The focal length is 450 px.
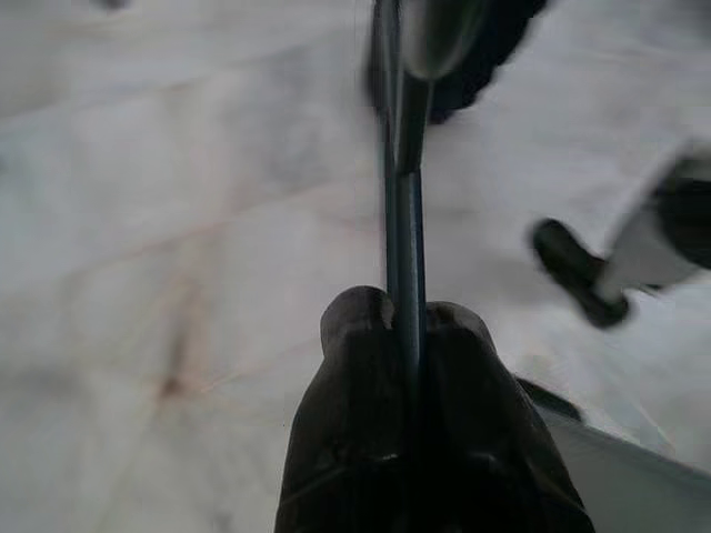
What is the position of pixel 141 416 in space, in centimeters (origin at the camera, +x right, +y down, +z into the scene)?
(-32.4, 22.4, 66.8)

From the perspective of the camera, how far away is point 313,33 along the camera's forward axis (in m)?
0.787

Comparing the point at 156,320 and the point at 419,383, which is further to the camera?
the point at 156,320

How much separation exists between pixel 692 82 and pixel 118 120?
100.9 centimetres

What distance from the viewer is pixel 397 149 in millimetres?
83

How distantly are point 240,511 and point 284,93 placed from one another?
0.662 metres

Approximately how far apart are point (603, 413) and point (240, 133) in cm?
71.9

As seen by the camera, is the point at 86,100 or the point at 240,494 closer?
the point at 240,494

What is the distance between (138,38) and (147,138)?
0.188 m

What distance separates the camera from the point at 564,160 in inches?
29.96

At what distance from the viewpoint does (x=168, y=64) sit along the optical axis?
791 millimetres

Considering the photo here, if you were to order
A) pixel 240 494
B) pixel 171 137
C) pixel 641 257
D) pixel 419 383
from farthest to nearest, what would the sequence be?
pixel 171 137, pixel 240 494, pixel 641 257, pixel 419 383

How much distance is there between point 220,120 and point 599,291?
2.171ft

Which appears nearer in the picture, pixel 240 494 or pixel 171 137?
pixel 240 494

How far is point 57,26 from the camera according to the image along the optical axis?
2.651 feet

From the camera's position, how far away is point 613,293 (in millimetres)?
615

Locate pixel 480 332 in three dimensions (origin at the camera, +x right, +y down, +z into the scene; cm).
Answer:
(2.0, 1.1, 7.6)

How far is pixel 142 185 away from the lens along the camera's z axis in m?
0.764

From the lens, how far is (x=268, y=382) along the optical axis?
26.83 inches

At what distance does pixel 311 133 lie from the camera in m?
0.761

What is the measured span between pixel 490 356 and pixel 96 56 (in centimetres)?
96.2

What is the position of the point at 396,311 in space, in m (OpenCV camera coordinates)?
(0.006, 0.008, 0.081)

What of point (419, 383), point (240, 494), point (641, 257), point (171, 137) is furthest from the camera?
point (171, 137)
